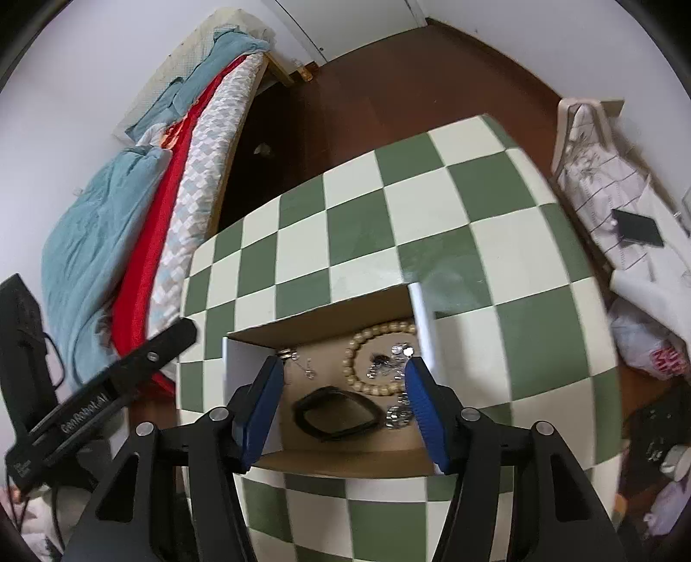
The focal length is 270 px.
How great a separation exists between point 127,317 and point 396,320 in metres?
0.583

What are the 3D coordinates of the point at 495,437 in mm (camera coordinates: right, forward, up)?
(40, 55, -38)

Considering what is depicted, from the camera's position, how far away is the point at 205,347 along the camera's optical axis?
0.354 meters

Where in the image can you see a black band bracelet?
(335, 413)

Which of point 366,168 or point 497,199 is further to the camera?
point 366,168

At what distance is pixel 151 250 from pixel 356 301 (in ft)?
1.848

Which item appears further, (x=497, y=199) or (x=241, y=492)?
(x=241, y=492)

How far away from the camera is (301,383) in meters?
0.257

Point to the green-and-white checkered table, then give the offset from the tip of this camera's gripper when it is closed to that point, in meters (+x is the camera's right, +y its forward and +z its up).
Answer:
[432, 216], offset (0.086, 0.115, 0.112)

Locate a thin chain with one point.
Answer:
(302, 368)

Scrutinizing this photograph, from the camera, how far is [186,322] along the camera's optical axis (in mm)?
146

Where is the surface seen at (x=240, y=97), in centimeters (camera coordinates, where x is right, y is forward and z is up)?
(-43.3, 83.0, 81.8)

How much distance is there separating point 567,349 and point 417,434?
142 millimetres

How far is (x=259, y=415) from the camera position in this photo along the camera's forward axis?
0.253 feet

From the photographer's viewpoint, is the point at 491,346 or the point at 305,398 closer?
the point at 491,346

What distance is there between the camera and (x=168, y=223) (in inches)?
21.08

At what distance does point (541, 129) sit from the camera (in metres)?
0.611

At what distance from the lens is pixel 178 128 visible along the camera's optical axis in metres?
1.086

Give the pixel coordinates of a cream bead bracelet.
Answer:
(367, 359)

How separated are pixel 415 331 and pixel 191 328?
17.1 cm

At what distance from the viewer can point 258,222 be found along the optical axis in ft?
1.228

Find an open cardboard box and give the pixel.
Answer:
(337, 461)
